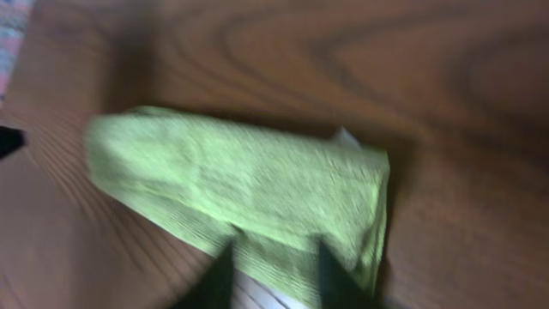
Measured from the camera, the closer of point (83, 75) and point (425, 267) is point (425, 267).
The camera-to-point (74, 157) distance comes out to 15.3 inches.
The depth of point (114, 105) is 13.8 inches.
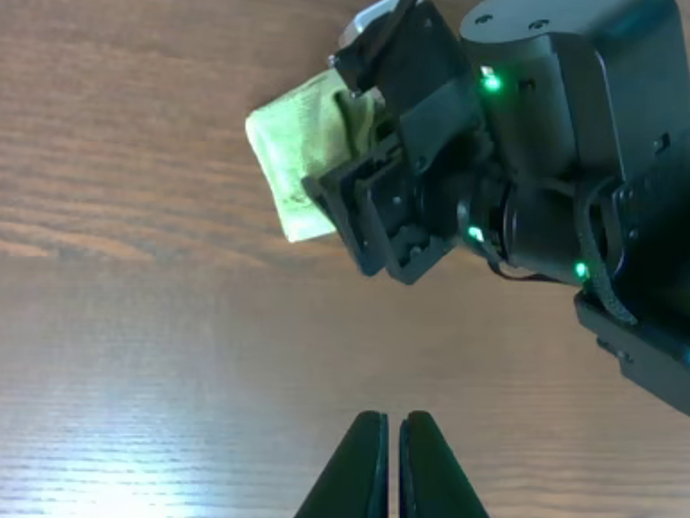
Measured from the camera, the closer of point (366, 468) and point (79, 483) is point (366, 468).
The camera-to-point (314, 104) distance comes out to 13.2 inches.
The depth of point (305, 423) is 15.7 inches.
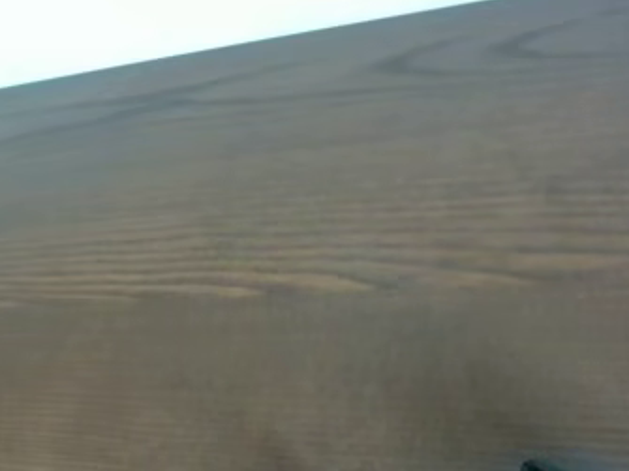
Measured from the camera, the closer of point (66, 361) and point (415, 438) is point (415, 438).
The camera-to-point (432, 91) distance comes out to 18.4 inches.
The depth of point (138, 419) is 10.9 inches.
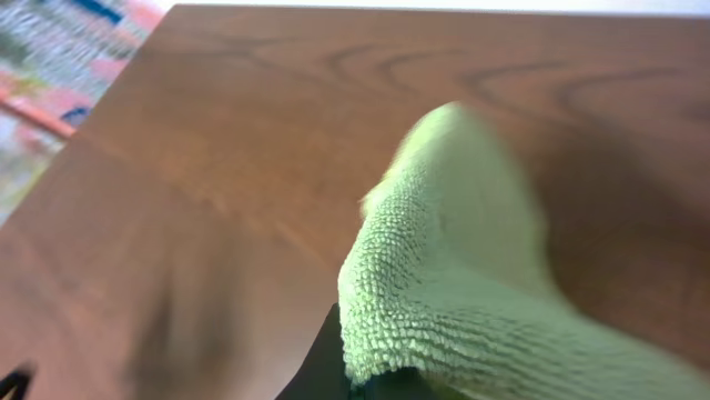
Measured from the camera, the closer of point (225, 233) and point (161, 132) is point (225, 233).
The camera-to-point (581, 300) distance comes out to 10.5 inches.
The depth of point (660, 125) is 11.6 inches.
